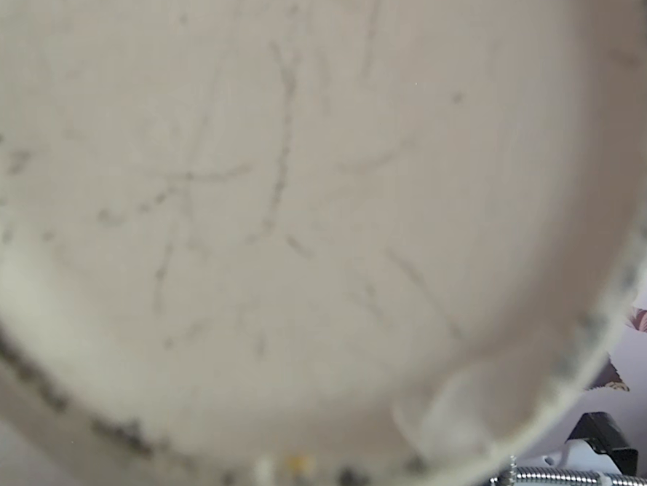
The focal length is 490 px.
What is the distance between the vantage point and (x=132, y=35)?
0.05 meters

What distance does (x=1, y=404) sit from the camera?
0.188ft

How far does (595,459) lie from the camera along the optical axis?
0.37 meters

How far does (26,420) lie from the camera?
0.188ft

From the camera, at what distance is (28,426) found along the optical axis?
0.06 metres

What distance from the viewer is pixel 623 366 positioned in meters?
0.67

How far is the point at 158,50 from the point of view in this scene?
5.0 centimetres
